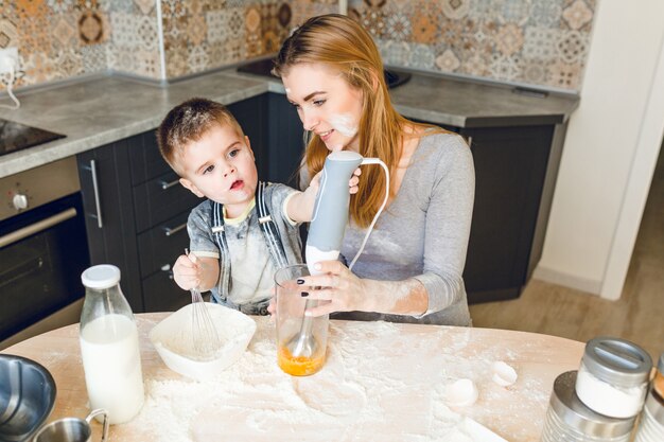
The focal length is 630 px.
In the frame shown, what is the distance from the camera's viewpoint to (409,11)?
2824 mm

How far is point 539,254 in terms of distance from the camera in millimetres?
2906

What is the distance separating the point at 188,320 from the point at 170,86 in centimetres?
167

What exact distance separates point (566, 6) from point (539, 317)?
4.18 feet

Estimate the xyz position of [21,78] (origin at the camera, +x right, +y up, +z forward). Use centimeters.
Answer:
(-114, 52, 231)

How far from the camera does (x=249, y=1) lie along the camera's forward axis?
288cm

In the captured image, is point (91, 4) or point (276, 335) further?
point (91, 4)

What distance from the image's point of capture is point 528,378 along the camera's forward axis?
1.06 meters

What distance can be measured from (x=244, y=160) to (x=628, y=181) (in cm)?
193

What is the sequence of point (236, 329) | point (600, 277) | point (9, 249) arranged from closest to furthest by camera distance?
point (236, 329) < point (9, 249) < point (600, 277)

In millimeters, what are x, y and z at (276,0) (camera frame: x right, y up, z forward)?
(-269, 1067, 3045)

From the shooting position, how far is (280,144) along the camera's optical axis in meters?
2.71

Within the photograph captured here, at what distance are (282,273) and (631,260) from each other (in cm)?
266

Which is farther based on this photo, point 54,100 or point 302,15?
point 302,15

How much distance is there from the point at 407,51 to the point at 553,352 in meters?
2.04

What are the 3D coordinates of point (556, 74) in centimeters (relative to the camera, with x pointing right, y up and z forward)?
(93, 61, 262)

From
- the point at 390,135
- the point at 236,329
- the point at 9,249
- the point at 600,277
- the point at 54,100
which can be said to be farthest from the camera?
the point at 600,277

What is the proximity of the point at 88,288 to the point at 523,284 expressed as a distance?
7.34ft

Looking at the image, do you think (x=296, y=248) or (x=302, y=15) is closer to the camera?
(x=296, y=248)

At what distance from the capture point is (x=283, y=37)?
317 cm

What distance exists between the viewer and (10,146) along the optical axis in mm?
1766

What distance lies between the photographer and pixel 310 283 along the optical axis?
1.01 metres

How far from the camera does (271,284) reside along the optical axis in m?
1.37
